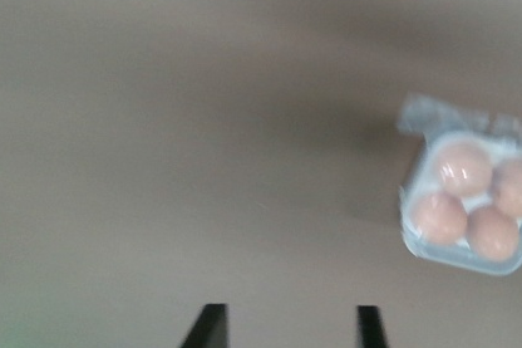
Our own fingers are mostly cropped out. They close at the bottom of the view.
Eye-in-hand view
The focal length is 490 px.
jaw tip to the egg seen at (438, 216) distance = 237 mm
